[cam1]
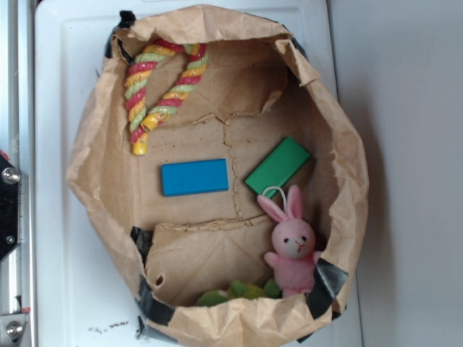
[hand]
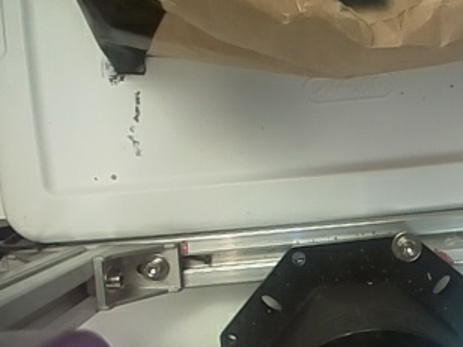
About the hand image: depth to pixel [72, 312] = 0.245 meters.
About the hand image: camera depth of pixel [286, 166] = 0.290 meters.
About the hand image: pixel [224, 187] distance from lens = 0.295 meters.
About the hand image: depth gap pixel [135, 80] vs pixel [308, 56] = 0.124 meters.
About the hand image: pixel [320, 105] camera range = 0.288 meters.
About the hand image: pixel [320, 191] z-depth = 0.286 meters.
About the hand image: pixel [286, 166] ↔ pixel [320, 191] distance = 0.025 meters.
